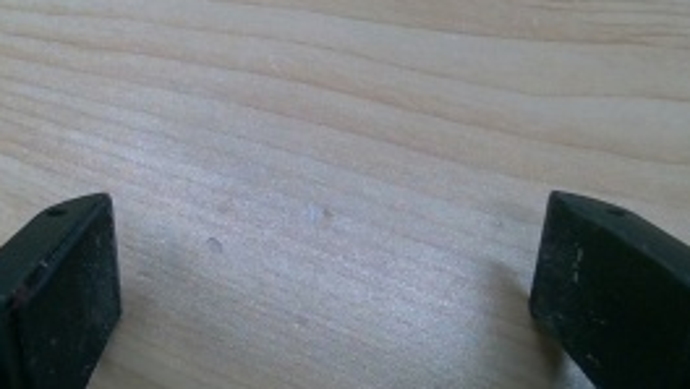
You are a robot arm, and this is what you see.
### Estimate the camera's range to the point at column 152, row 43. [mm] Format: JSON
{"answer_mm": 127}

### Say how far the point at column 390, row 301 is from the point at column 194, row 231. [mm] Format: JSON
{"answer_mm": 39}

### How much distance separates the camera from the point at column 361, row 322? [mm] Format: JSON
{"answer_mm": 101}

